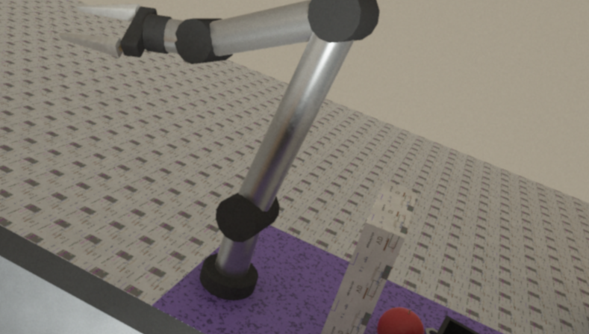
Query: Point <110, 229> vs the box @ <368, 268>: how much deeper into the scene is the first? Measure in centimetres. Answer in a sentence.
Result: It's 164.3 centimetres farther away.
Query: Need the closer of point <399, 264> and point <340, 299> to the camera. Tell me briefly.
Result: Point <340, 299>, I think.
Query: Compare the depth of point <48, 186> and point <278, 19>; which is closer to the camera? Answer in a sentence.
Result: Point <278, 19> is closest.
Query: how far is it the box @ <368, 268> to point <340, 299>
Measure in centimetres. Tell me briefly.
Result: Estimated: 6.6 centimetres.
